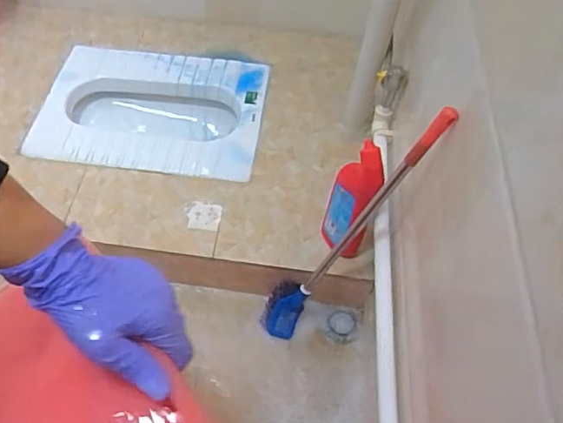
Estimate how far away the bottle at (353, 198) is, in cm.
86.8
